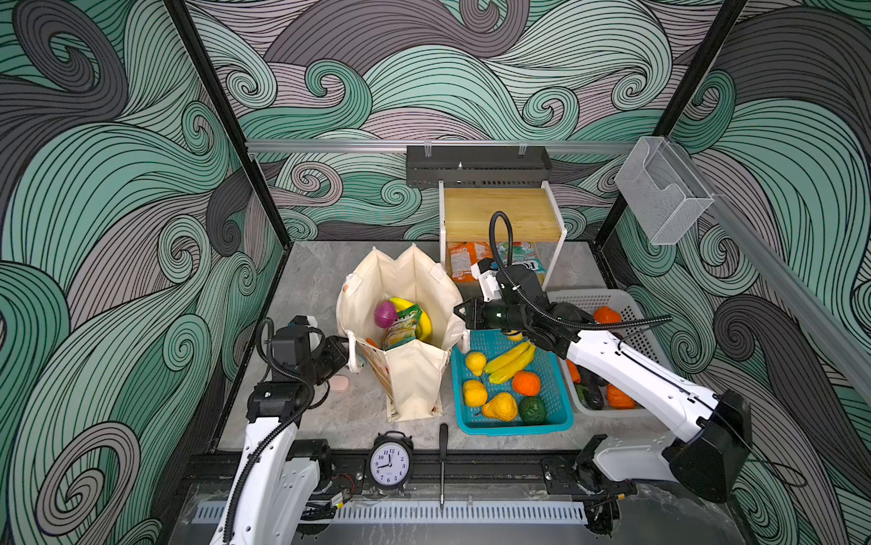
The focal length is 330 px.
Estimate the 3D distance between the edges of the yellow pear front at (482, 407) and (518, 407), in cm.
8.6
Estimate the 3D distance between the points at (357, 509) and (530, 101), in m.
1.078
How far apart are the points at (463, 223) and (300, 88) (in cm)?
54.9
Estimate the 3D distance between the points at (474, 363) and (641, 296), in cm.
60.5
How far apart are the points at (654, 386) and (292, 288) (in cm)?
101.4
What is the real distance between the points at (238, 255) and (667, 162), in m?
1.233
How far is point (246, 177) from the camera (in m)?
1.021
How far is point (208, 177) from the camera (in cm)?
85.2
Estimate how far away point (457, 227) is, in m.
0.798
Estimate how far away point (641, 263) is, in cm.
105.1
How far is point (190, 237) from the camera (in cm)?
78.2
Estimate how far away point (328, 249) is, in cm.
121.7
